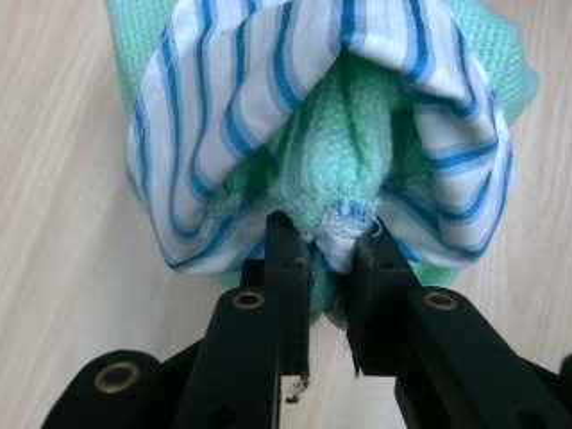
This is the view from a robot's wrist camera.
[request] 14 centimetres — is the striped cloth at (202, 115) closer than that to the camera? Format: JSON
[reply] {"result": true}
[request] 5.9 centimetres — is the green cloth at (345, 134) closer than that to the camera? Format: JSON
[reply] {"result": false}
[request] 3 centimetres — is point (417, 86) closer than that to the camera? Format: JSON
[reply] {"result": false}
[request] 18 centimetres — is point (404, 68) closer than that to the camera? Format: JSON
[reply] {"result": true}
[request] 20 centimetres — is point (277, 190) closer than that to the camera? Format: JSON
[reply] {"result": true}
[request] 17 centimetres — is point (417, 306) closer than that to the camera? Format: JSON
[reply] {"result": true}
